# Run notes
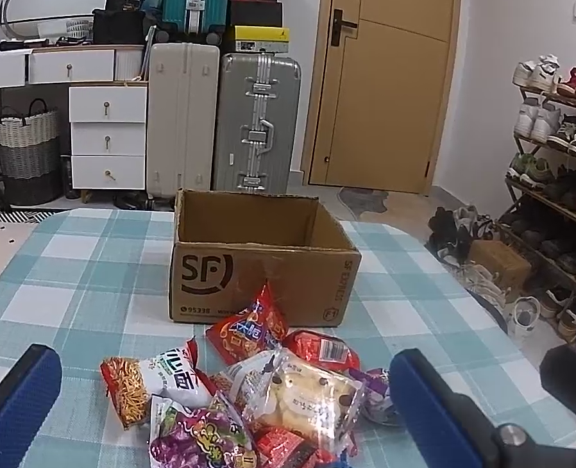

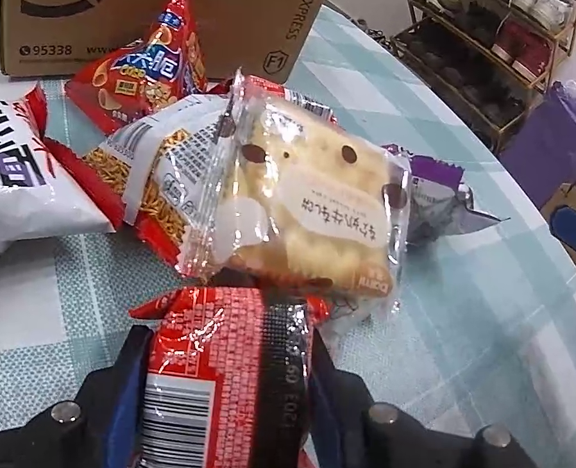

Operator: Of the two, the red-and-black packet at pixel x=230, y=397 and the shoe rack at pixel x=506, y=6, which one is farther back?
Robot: the shoe rack
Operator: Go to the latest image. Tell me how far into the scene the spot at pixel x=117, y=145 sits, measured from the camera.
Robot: around 0.5 ft
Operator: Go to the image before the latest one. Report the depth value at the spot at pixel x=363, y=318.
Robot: around 1.9 ft
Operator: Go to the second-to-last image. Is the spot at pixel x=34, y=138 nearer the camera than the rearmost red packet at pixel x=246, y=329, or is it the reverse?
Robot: the rearmost red packet at pixel x=246, y=329
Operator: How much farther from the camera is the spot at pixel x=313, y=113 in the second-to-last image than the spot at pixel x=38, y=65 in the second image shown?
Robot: 7.9 ft
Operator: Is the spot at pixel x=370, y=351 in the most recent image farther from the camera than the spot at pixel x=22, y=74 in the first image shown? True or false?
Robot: false
